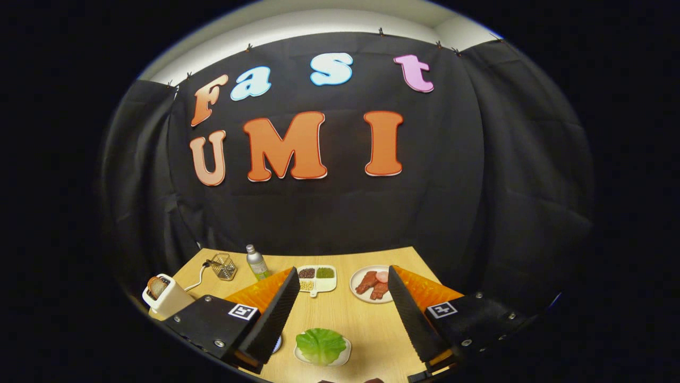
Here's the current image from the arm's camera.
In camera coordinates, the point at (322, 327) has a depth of 34 centimetres.
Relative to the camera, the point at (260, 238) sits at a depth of 79 centimetres.
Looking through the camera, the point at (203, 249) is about 71 centimetres away.
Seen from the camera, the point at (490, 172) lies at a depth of 56 centimetres.
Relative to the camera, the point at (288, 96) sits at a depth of 55 centimetres.
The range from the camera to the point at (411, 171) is 64 centimetres.
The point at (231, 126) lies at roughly 60 centimetres from the camera.
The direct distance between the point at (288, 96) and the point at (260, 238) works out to 76 centimetres.
